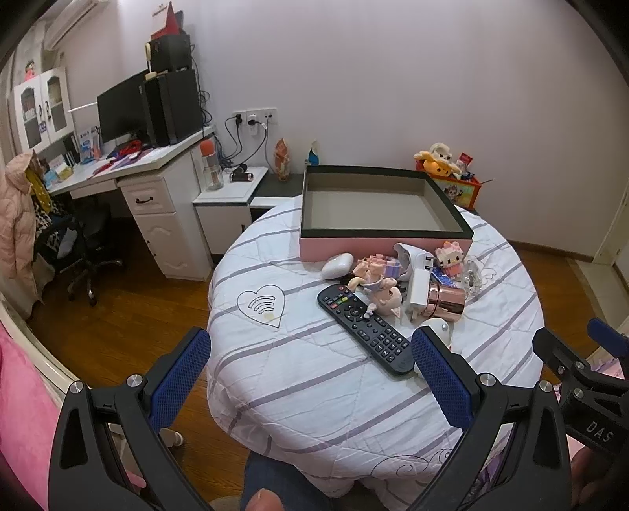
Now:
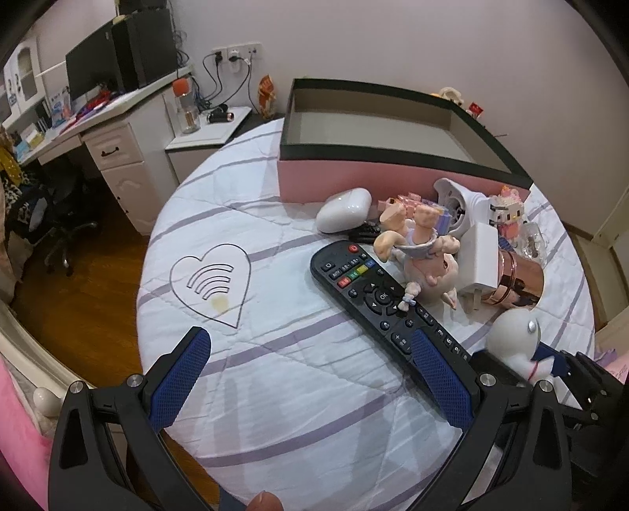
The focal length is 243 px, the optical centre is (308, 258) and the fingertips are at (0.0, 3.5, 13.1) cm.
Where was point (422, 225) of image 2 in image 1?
[372, 273]
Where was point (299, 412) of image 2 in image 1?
[309, 368]
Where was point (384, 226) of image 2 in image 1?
[355, 274]
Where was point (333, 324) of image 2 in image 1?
[329, 326]
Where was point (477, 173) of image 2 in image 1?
[425, 236]
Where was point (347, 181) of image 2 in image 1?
[339, 248]
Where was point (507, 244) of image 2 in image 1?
[448, 279]
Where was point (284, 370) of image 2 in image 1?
[303, 348]
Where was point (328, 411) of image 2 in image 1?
[325, 368]
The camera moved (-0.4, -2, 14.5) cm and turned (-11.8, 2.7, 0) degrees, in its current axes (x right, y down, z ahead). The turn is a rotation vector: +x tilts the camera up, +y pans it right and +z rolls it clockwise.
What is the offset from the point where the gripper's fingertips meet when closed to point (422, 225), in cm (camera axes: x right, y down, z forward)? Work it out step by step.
In image 1: (372, 273)
Lens distortion: too large to triangulate
Depth ≈ 12.9 cm
Right of the camera ≈ 6.6 cm
Down from the camera ≈ -1.9 cm
Offset = (right, down, depth) - fingertips = (6.6, -1.9, 12.9) - (0.0, 3.5, 13.1) = (6.6, -5.4, -0.2) cm
Would closing now pinch that exact spot? no
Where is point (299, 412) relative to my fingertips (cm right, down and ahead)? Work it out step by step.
In image 1: (309, 368)
Lens distortion: too large to triangulate
Depth ≈ 11.7 cm
Right of the camera ≈ -0.5 cm
Down from the camera ≈ 8.7 cm
Offset = (right, down, depth) - fingertips = (-0.5, 8.7, 11.7) - (0.0, 3.5, 13.1) = (-0.5, 5.2, -1.4) cm
Would closing now pinch that exact spot? no
